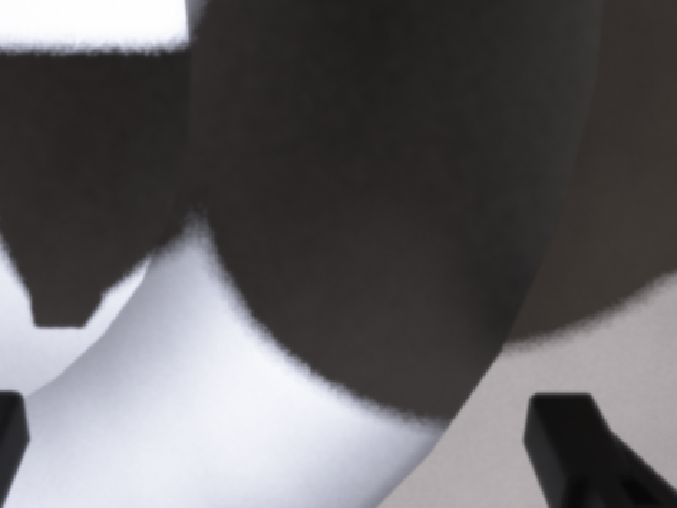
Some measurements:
Operator question: how far should I jog the arm left/right and up/down to center on the surface at (349,56), in cm? Number only. Use signs: + is right and down.
=> [0.9, -4.4]
Work out how much the end effector should move sideways and vertically to point at the surface at (628,93). In cm, please. Number only. Use signs: + is right and down.
=> [4.8, -3.6]
how far do the fingers have to go forward to get to the surface at (628,93)
In cm, please. Number only.
=> 2.4
How far must I push the gripper forward so the fingertips line up with the surface at (349,56), in cm? Number only.
=> 1.3
